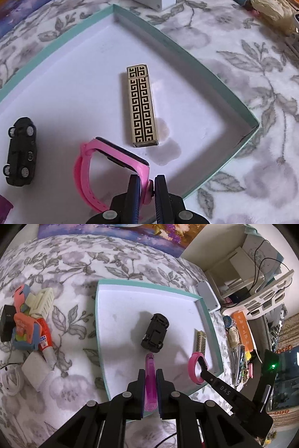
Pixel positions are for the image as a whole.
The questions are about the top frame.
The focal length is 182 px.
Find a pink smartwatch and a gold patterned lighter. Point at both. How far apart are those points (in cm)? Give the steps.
Pink smartwatch: pixel (109, 169), depth ~ 16.2 cm
Gold patterned lighter: pixel (142, 106), depth ~ 15.9 cm
Gap across the image ~ 6.4 cm
Depth gap = 16.2 - 15.9 = 0.3 cm
Straight-line distance = sqrt(gap across the image**2 + depth gap**2) = sqrt(6.4**2 + 0.3**2) = 6.4 cm
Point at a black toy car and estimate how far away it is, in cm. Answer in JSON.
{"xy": [21, 151], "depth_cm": 15.3}
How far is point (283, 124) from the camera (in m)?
0.150
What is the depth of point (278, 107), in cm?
15.6
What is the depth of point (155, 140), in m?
0.147
